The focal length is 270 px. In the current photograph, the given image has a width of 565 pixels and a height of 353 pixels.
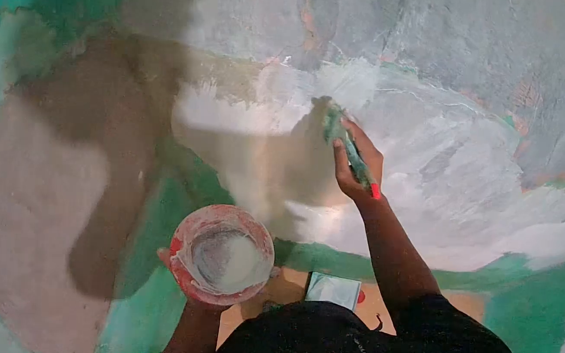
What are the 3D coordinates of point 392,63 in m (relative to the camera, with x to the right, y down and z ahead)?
(0.178, -0.171, 0.366)

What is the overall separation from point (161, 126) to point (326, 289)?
1553 mm

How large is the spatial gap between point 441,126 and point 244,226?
41.2 cm

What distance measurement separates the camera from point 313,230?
1044 mm

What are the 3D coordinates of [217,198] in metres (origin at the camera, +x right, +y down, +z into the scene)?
(-0.223, 0.077, 0.892)

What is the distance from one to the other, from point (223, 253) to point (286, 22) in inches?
14.27

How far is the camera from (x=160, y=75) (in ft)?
1.55

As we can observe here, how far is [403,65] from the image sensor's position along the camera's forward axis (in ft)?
1.19

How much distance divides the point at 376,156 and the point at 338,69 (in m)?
0.15

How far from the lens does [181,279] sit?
1.108 ft

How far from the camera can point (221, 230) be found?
398mm

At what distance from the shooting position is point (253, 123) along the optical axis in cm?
56.7

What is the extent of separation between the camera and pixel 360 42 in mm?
353

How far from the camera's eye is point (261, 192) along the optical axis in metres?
0.85

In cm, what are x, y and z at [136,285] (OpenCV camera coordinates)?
(-42.8, 34.0, 66.7)

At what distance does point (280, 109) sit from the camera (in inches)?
20.16

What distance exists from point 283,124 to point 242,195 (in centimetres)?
40.9
